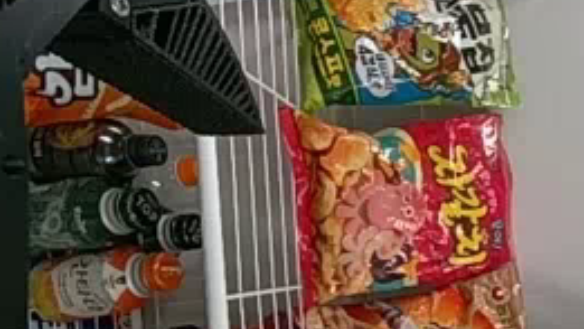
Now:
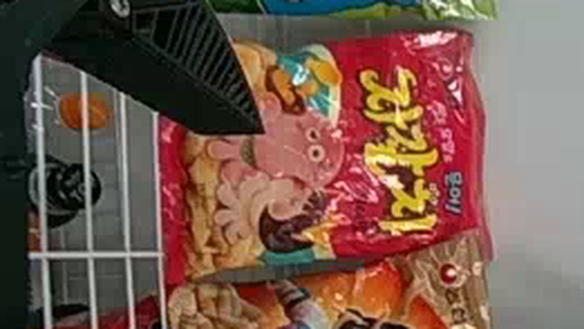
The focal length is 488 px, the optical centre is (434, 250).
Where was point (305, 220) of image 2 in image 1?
[400, 259]
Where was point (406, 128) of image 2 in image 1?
[464, 190]
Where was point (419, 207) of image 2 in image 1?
[475, 246]
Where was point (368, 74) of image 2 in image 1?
[433, 149]
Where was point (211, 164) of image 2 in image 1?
[338, 221]
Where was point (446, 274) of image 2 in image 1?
[496, 294]
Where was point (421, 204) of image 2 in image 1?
[477, 244]
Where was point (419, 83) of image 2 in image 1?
[469, 155]
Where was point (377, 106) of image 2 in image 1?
[442, 173]
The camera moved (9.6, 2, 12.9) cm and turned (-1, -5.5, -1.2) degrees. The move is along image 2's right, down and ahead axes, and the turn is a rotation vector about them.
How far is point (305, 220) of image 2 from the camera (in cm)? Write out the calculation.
In image 1: (400, 259)
Lens distortion: small
With the camera's turn undone = (400, 259) rotated by (1, 5.5, 1.2) degrees = (447, 250)
Parallax in x = 447 − 305 = 142 px
Pixels from centre = 447 − 434 = 13 px
Depth = (focal length × move right − pixels from centre × move ahead) / parallax = (488 × 9.6 − 13 × 12.9) / 142 = (4684.8 − 167.7) / 142 = 4517.1 / 142 = 31.8 cm
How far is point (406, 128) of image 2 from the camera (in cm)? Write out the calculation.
In image 1: (464, 190)
Lens distortion: small
With the camera's turn undone = (464, 190) rotated by (1, 5.5, 1.2) degrees = (513, 182)
Parallax in x = 513 − 406 = 107 px
Pixels from centre = 513 − 434 = 79 px
Depth = (focal length × move right − pixels from centre × move ahead) / parallax = (488 × 9.6 − 79 × 12.9) / 107 = (4684.8 − 1019.1) / 107 = 3665.7 / 107 = 34.3 cm
